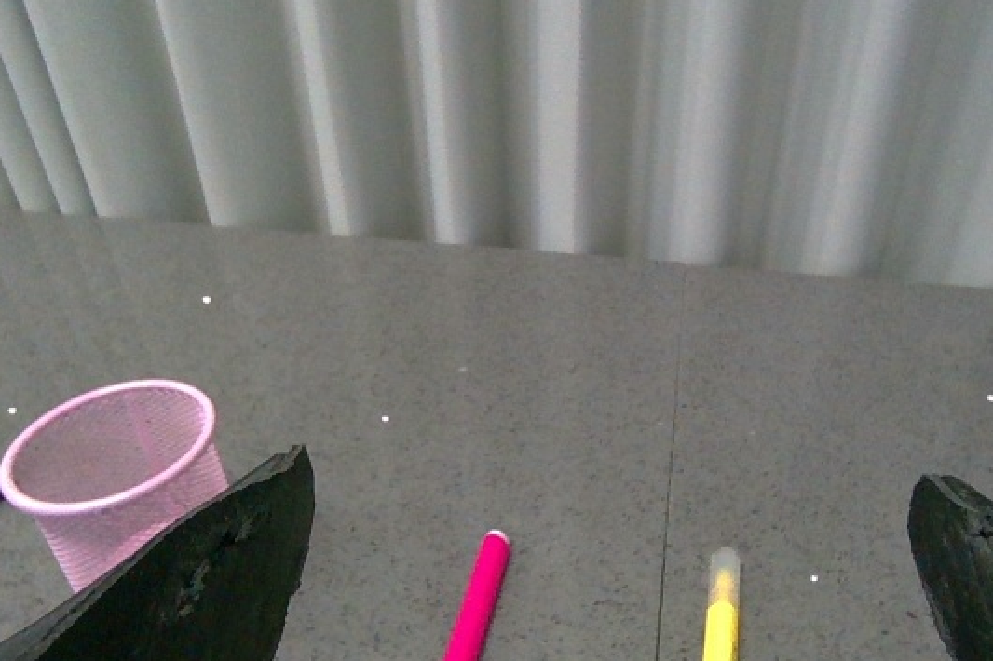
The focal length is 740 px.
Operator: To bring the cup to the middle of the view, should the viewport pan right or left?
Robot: left
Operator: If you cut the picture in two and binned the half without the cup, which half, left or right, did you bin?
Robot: right
